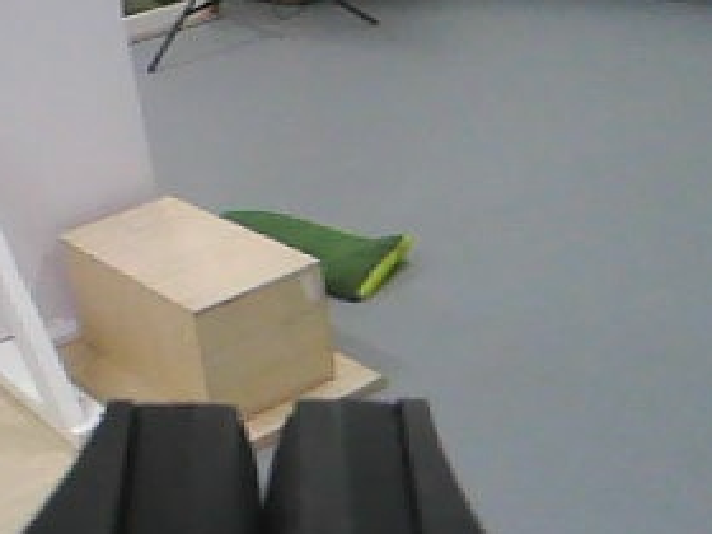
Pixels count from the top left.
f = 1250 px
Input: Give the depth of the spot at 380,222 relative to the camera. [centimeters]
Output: roughly 264.6 cm
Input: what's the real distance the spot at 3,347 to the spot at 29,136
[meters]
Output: roughly 0.371 m
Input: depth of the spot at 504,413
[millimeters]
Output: roughly 1906 mm
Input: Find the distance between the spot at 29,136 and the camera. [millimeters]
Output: roughly 2109 mm
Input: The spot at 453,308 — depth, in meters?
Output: roughly 2.234 m
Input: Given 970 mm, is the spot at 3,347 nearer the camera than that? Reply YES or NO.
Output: NO
